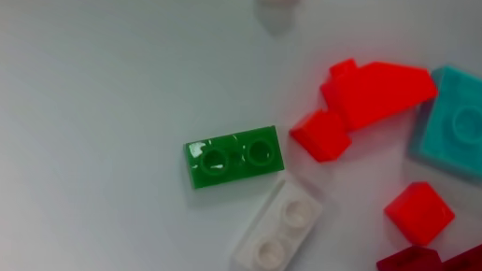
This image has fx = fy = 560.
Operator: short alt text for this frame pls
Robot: Colourful toy bricks scattered on a surface
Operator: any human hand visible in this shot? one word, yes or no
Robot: No
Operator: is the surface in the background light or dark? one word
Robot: Light
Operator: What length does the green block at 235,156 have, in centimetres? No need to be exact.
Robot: Roughly 3 cm.
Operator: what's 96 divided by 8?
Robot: It's 12
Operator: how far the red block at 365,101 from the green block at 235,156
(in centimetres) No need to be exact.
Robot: Roughly 5 cm.
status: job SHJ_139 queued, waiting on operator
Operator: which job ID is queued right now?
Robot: The queued job is SHJ_139.
